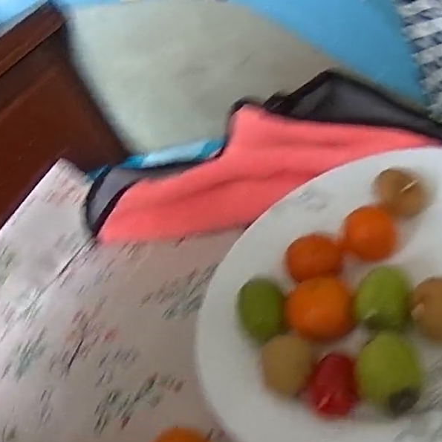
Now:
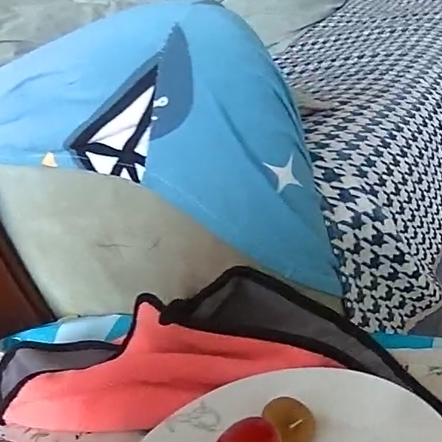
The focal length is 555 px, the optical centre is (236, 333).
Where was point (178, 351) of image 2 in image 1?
[280, 145]
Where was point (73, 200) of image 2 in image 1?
[158, 31]
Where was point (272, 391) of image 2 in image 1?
[378, 167]
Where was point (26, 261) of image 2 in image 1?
[105, 103]
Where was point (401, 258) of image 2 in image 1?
out of view
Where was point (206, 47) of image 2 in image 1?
out of view
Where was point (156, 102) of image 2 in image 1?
out of view
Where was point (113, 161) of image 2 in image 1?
out of view
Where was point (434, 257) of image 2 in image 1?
out of view
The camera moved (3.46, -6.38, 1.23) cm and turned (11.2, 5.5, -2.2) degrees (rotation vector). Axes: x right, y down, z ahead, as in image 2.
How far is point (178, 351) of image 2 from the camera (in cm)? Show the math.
Same point in image 1: (280, 145)
Lens distortion: too large to triangulate
Depth by eye ≈ 35.7 cm
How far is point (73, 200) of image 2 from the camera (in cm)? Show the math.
Same point in image 1: (158, 31)
Lens distortion: too large to triangulate
Depth by eye ≈ 42.8 cm
